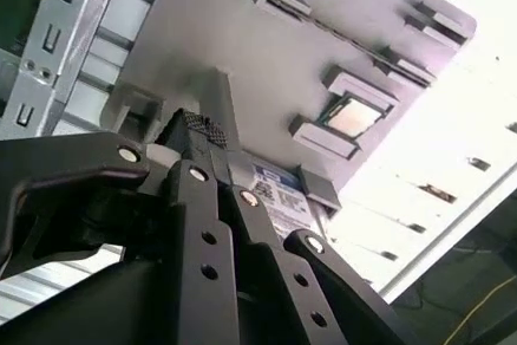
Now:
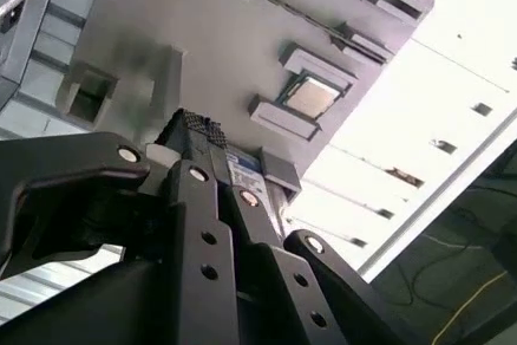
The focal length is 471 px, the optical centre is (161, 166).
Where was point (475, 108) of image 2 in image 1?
[510, 127]
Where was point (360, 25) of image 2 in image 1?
[404, 49]
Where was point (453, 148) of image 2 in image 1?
[487, 165]
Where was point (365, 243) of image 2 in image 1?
[396, 257]
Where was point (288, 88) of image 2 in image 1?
[330, 109]
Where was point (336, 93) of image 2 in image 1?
[378, 115]
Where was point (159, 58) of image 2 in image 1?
[205, 79]
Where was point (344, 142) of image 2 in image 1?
[381, 160]
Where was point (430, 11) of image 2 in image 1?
[473, 36]
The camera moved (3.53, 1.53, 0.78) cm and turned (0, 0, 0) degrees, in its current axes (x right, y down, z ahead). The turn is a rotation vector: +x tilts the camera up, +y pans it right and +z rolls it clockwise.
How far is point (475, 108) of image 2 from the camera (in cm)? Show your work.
Match in image 1: (510, 127)
Lens distortion: too large to triangulate
Depth by eye ~ 37.8 cm
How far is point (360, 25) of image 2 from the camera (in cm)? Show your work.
Match in image 1: (404, 49)
Lens distortion: small
Without the rotation = (404, 49) rotated by (0, 0, 0) degrees = (404, 49)
Disparity in x = 404 - 360 = 44 px
Pixels from centre = 404 - 161 = 243 px
Depth = (focal length * move right - pixels from centre * move ahead) / disparity = (471 * 3.53 - 243 * 0.78) / 44 = (1662.63 - 189.54) / 44 = 1473.09 / 44 = 33.5 cm
